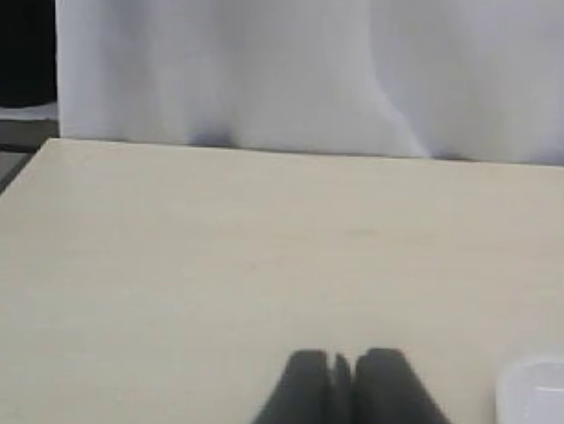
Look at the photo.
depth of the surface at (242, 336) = 49.2 cm.
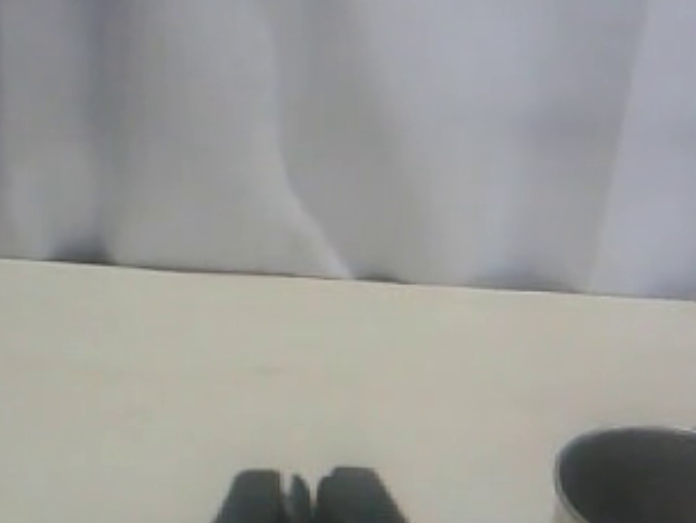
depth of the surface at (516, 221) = 69.0 cm.
